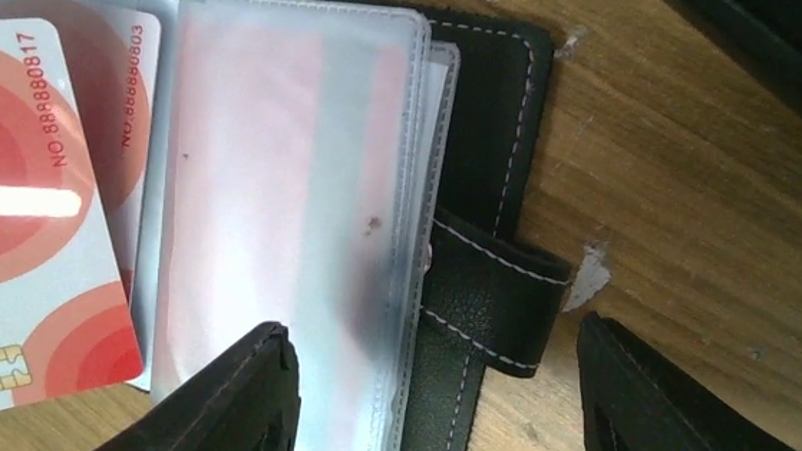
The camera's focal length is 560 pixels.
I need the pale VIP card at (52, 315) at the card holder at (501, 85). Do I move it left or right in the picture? right
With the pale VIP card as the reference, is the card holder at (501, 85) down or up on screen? up
